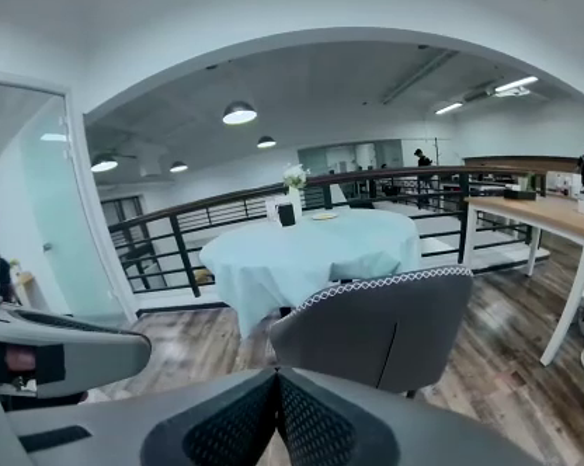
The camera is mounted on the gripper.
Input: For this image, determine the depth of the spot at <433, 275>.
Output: 27 cm
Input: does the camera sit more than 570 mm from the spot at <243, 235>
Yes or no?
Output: yes
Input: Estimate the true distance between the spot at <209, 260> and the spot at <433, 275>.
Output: 71 cm
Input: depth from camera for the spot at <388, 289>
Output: 27 cm
